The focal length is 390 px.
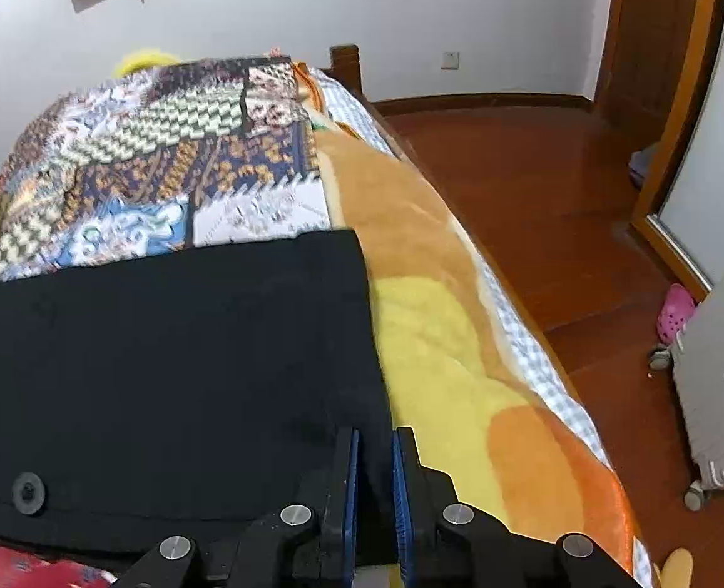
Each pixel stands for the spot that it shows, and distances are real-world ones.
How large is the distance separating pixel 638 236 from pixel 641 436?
2.351 feet

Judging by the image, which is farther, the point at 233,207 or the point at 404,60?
the point at 404,60

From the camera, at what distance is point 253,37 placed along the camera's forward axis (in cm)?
123.0

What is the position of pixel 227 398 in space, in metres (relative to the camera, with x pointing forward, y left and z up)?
(0.150, 0.056, -0.042)

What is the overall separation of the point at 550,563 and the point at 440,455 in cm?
9.7

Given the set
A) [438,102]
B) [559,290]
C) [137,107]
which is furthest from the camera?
[438,102]

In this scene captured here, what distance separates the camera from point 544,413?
181mm

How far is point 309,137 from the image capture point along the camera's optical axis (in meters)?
0.318

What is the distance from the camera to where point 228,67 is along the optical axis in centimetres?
51.9

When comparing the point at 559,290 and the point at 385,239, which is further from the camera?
the point at 559,290

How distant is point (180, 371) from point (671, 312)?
3.587 ft

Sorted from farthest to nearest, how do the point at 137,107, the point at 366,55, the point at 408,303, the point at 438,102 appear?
the point at 438,102 → the point at 366,55 → the point at 137,107 → the point at 408,303

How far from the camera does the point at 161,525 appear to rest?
10.8 centimetres

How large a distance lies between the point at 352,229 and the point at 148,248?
0.147 metres

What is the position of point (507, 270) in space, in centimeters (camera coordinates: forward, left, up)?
(96.8, -38.1, 6.9)

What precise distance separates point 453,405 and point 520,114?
1.883 meters

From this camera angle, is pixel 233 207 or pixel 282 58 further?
pixel 282 58

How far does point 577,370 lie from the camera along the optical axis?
0.759 meters

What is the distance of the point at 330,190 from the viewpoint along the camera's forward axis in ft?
0.885

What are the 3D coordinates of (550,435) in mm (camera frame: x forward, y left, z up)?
(165, -93, -67)

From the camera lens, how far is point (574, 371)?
0.757 metres

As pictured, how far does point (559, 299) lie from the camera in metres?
0.890

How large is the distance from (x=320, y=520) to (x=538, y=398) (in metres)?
0.168
